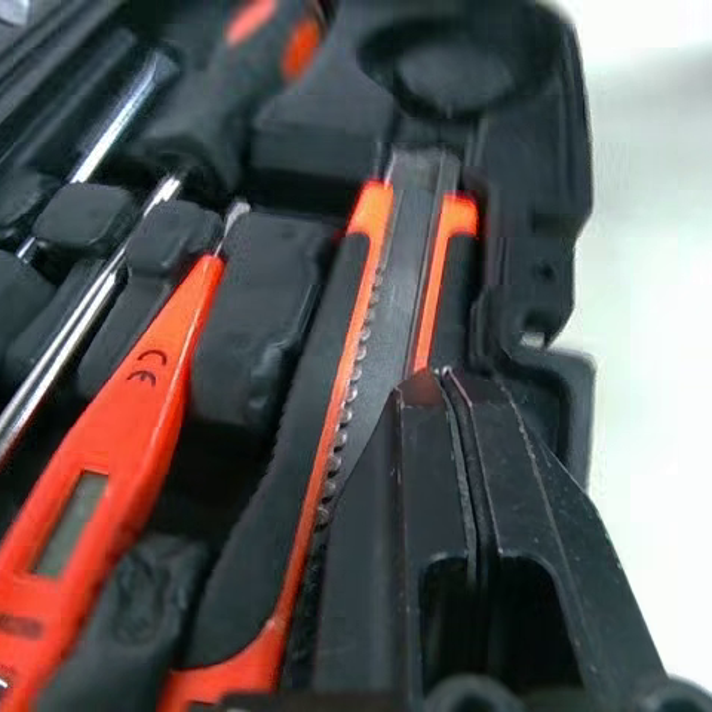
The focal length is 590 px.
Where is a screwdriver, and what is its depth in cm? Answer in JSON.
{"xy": [91, 500], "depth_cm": 9.2}
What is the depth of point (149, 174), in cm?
14.3
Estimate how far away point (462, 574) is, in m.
0.06
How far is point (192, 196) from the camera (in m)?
0.14
